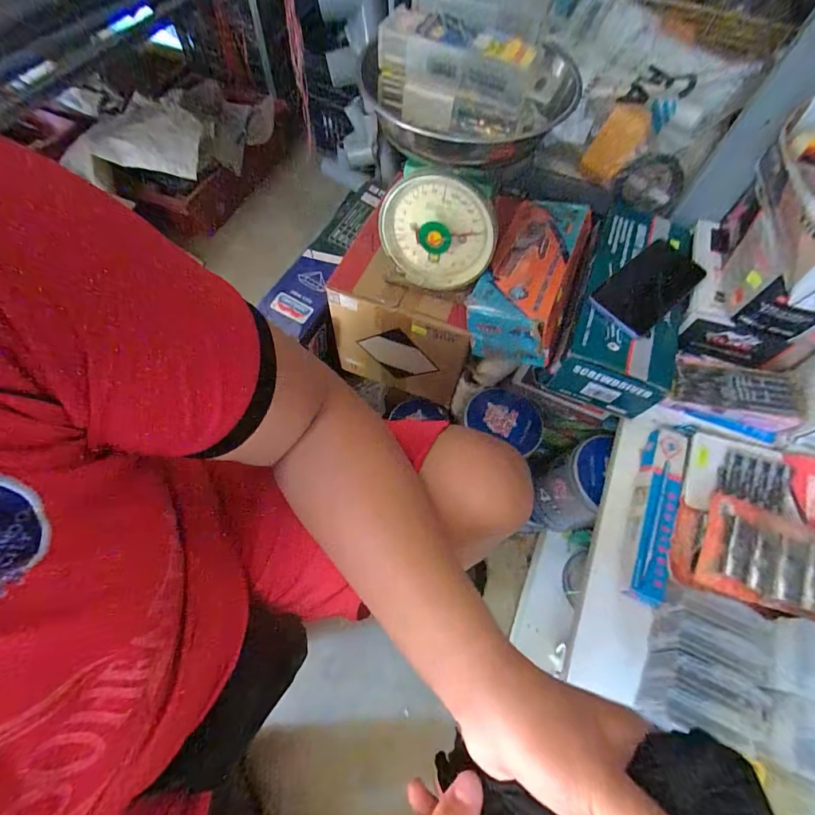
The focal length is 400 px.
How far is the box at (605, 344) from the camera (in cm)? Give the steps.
Endpoints: (667, 221), (591, 405)
Real size ≈ 26.2 cm
Size in pixels = √((667 - 591)² + (405 - 221)²) = 199 px
Depth = focal length × real size / size in pixels = 400 × 26.2 / 199 = 52.7 cm
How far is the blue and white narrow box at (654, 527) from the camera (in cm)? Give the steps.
Endpoints: (669, 426), (642, 602)
Real size ≈ 20.4 cm
Size in pixels = √((669 - 642)² + (602 - 426)²) = 178 px
Depth = focal length × real size / size in pixels = 400 × 20.4 / 178 = 45.8 cm
